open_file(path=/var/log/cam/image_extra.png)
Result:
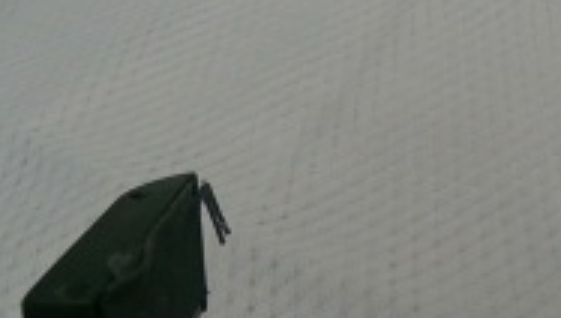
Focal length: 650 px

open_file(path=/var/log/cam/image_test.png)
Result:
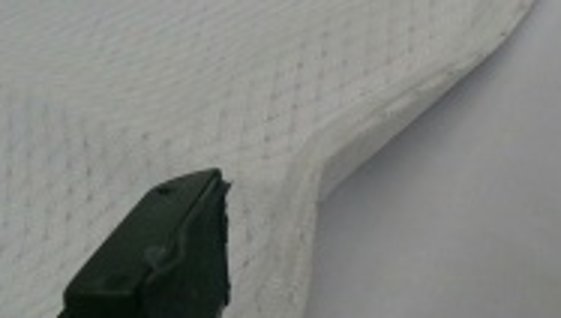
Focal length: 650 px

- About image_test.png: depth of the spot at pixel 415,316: 154 mm.
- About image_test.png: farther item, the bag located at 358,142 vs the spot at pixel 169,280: The bag located at 358,142.
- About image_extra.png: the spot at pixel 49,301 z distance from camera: 71 mm.
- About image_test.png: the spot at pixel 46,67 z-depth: 230 mm.
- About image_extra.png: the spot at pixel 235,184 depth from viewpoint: 217 mm.
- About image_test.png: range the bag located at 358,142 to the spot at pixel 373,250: 30 mm.
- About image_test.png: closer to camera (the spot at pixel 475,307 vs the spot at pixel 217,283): The spot at pixel 217,283.
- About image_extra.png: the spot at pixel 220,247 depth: 206 mm.
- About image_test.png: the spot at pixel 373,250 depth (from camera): 167 mm.
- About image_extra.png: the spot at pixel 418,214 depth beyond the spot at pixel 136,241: 119 mm.
